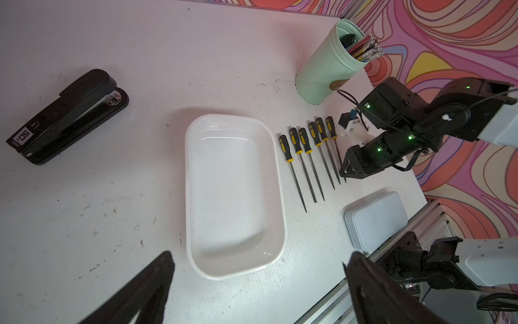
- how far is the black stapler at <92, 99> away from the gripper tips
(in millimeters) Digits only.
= 336
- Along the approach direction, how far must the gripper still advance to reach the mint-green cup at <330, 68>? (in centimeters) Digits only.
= 39.3
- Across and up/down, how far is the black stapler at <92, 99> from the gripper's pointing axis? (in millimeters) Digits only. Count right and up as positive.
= (-252, 41)
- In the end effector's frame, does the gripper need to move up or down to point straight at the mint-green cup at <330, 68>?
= up
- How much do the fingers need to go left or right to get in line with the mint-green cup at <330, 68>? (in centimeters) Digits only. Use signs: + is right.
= 16.0
